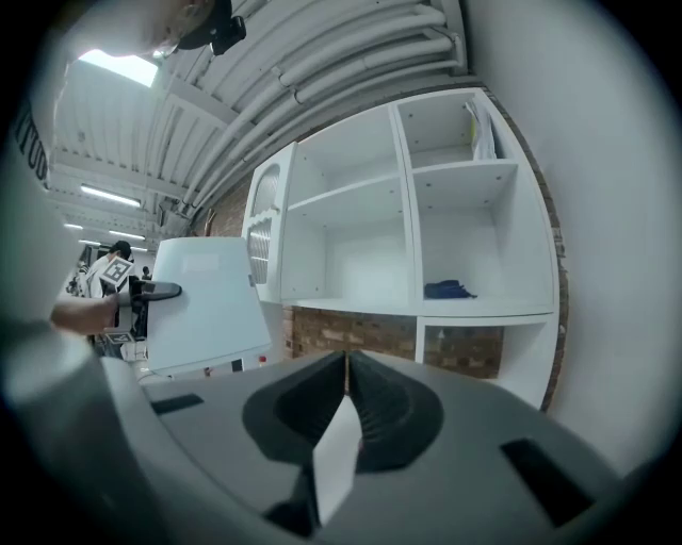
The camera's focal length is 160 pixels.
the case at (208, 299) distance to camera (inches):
10.8
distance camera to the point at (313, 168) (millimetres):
647
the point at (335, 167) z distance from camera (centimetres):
68.7
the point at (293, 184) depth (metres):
0.544
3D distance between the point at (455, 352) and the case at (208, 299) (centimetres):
74.3
